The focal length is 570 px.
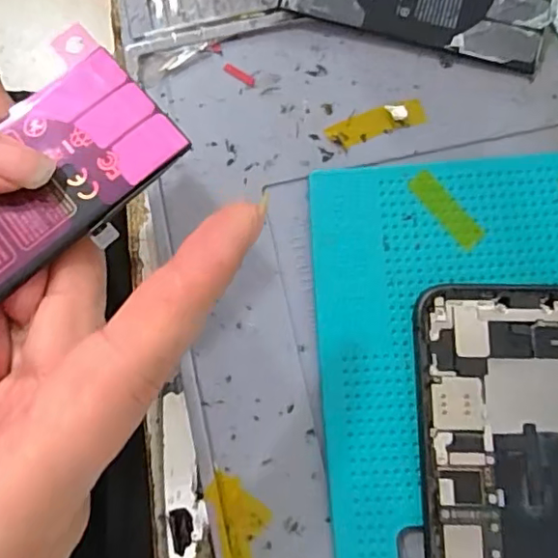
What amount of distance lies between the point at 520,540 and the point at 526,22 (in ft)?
0.598

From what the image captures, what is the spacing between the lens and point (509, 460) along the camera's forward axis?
0.210 metres

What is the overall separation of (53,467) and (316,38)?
0.175m

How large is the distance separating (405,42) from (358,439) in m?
0.147

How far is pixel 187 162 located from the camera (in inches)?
8.37

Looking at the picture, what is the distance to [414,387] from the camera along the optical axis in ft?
0.691

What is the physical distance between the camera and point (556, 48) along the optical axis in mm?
225

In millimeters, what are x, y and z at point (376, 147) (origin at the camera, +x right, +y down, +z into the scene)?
(37, -51, 218)

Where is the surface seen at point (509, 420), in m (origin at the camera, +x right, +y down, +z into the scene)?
(0.076, 0.045, 0.210)

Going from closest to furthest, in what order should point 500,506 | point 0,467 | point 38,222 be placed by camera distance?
point 0,467
point 38,222
point 500,506

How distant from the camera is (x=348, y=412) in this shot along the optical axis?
0.208 meters

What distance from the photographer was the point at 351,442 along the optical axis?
0.682ft

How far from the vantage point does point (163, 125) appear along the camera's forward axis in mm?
163

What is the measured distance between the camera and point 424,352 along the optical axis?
20.6cm

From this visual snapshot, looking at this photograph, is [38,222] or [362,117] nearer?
[38,222]

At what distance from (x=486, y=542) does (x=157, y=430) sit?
11.3 centimetres

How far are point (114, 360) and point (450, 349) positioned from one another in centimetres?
12.5

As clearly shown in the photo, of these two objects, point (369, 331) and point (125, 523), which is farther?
point (125, 523)

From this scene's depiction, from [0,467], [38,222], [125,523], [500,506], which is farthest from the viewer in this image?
[125,523]

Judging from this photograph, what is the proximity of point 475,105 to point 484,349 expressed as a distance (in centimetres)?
9.1

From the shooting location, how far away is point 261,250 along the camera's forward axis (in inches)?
8.33

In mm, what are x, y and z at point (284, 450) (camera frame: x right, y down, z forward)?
(1, 57, 211)

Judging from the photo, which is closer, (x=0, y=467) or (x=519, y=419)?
(x=0, y=467)
